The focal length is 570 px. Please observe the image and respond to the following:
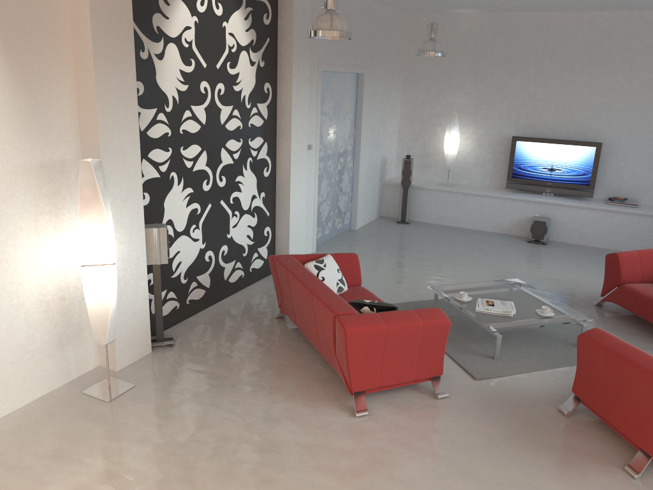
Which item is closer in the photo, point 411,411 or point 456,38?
point 411,411

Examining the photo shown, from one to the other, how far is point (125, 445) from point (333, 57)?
5.68 meters

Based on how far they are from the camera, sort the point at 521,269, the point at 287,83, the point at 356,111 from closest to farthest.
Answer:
the point at 287,83
the point at 521,269
the point at 356,111

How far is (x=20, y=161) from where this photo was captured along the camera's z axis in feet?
12.5

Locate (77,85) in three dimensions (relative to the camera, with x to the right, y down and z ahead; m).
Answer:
(-1.80, -1.16, 4.09)

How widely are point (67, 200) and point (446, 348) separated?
3.47 meters

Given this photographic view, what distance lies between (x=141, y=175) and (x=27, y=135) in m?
0.92

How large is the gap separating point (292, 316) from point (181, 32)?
2728mm

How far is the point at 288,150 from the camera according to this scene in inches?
262

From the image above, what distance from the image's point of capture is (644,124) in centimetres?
867

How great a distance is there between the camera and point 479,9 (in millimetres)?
8944

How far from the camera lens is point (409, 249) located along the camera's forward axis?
8325mm

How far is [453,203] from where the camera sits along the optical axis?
31.8ft

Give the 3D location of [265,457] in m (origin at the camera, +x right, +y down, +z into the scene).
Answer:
(-0.40, 1.38, 3.68)

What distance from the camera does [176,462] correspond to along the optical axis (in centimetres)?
359

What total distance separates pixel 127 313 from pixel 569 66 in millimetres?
7740

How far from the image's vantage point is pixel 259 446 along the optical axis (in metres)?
3.78

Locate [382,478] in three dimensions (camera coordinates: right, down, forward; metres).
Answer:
(0.35, 1.45, 3.52)

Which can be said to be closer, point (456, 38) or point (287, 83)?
point (287, 83)

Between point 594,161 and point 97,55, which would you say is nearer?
point 97,55

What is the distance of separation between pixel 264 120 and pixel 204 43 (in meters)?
1.29

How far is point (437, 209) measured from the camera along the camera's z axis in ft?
32.3

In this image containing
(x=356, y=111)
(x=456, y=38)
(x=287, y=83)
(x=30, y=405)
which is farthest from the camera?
(x=456, y=38)
